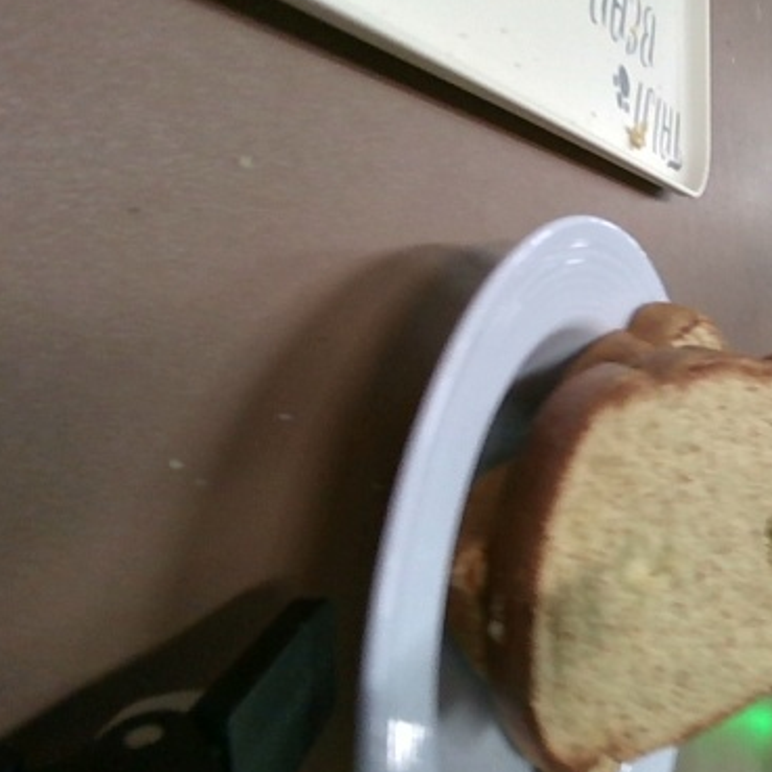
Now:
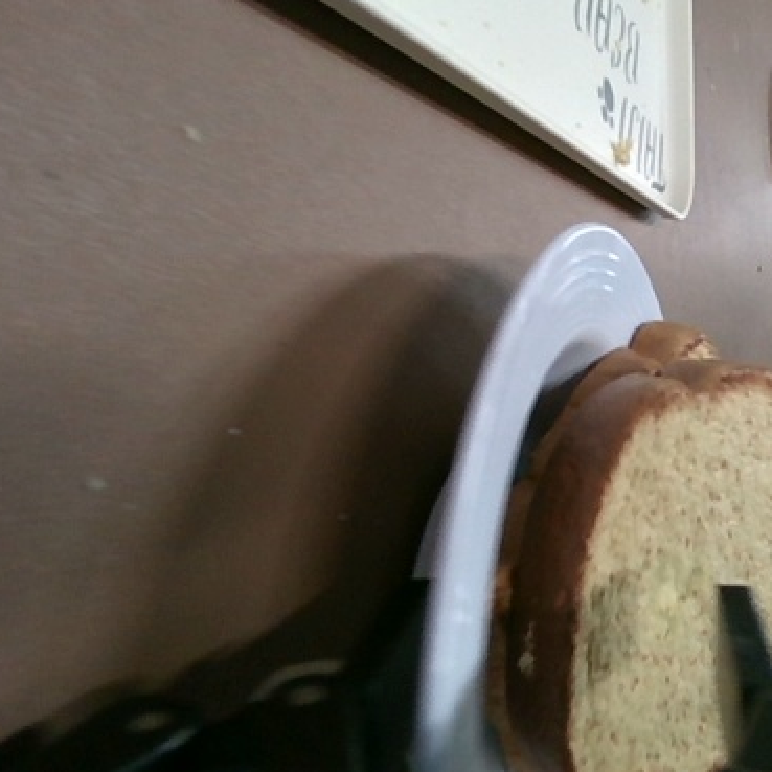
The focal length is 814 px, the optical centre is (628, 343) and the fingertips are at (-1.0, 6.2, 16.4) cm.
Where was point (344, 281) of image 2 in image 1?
[371, 278]
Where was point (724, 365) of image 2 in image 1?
[696, 353]
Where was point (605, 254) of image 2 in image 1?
[593, 243]
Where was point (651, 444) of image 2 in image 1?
[612, 433]
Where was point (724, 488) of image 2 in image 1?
[696, 471]
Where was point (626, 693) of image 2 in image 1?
[592, 660]
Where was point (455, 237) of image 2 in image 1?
[473, 229]
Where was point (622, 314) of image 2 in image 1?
[619, 297]
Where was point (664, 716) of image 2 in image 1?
[635, 681]
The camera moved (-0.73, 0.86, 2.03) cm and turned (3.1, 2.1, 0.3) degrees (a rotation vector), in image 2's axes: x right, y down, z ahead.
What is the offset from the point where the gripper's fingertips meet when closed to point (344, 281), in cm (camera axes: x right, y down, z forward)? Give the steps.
Match in image 1: (371, 278)
Lens distortion: small
Corrected for the turn = (371, 278) rotated by (-3.1, -2.1, -0.3) degrees = (338, 323)
Shift in y = 323 - 281 = 42 px
Pixels from centre = 323 - 343 = -20 px
Depth = (focal length * move down - pixels from centre * move ahead) / shift = (814 * 0.86 - (-20) * 2.03) / 42 = (700.04 - (-40.6)) / 42 = 740.64 / 42 = 17.6 cm
Right of the camera = (x - centre x) * depth / focal length = (344 - 628) * 17.6 / 814 = -6.1 cm
Down from the camera = (y - centre y) * depth / focal length = (281 - 343) * 17.6 / 814 = -1.3 cm
From the fingertips = (right, down, depth) - fingertips = (-6.1, -1.3, 17.6) - (-1.0, 6.2, 16.4) = (-5.1, -7.5, 1.2) cm
Between the fingers? no
